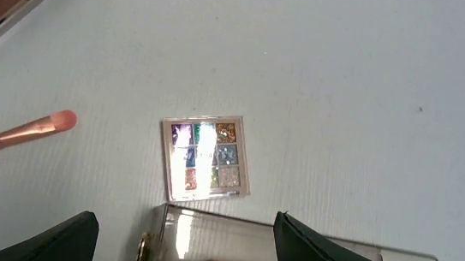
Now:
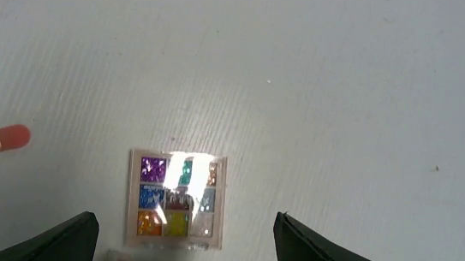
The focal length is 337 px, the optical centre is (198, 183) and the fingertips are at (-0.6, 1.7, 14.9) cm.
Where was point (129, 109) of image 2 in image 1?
[154, 87]
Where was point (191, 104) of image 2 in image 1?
[205, 79]
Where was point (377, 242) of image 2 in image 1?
[380, 179]
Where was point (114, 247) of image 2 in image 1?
[159, 203]
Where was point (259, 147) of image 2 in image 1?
[267, 107]
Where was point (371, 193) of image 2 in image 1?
[367, 137]
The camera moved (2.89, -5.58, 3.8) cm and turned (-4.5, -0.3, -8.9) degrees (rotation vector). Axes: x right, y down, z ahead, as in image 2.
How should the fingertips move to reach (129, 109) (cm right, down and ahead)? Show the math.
In image 1: (154, 87)
Lens distortion: small
With the camera's turn undone = (154, 87) rotated by (4.5, 0.3, 8.9) degrees = (173, 52)
Disparity in y = 52 - 109 = -57 px
Pixels from centre = 52 - 183 = -131 px
Depth = (focal length * move down - pixels from centre * move ahead) / disparity = (337 * (-5.58) - (-131) * 3.8) / (-57) = (-1880.46 - (-497.8)) / (-57) = -1382.66 / (-57) = 24.3 cm
Right of the camera = (x - centre x) * depth / focal length = (129 - 198) * 24.3 / 337 = -5.0 cm
Down from the camera = (y - centre y) * depth / focal length = (109 - 183) * 24.3 / 337 = -5.3 cm
From the fingertips = (right, down, depth) - fingertips = (-5.0, -5.3, 24.3) - (-0.6, 1.7, 14.9) = (-4.4, -7.0, 9.4) cm
Between the fingers? no
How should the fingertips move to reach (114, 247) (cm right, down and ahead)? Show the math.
In image 1: (159, 203)
Lens distortion: small
With the camera's turn undone = (159, 203) rotated by (4.5, 0.3, 8.9) degrees = (160, 170)
Disparity in y = 170 - 247 = -77 px
Pixels from centre = 170 - 183 = -13 px
Depth = (focal length * move down - pixels from centre * move ahead) / disparity = (337 * (-5.58) - (-13) * 3.8) / (-77) = (-1880.46 - (-49.4)) / (-77) = -1831.06 / (-77) = 23.8 cm
Right of the camera = (x - centre x) * depth / focal length = (114 - 198) * 23.8 / 337 = -5.9 cm
Down from the camera = (y - centre y) * depth / focal length = (247 - 183) * 23.8 / 337 = 4.5 cm
From the fingertips = (right, down, depth) - fingertips = (-5.9, 4.5, 23.8) - (-0.6, 1.7, 14.9) = (-5.3, 2.8, 8.9) cm
Between the fingers? no
